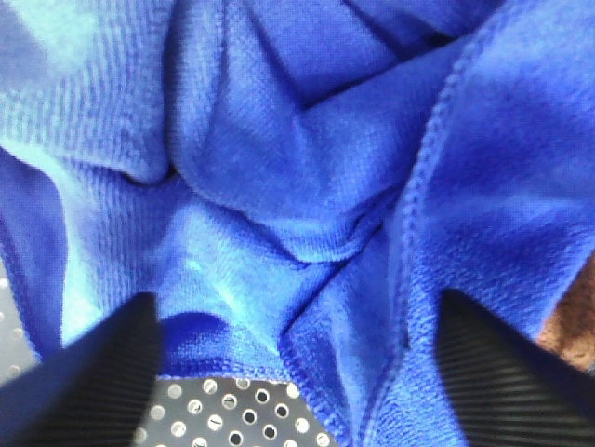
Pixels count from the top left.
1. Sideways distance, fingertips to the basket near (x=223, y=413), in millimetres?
I'd say 28 millimetres left.
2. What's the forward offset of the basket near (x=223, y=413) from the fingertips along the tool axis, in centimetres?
It's 4.3 centimetres.
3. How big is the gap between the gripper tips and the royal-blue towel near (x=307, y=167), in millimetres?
42 millimetres from the fingertips.
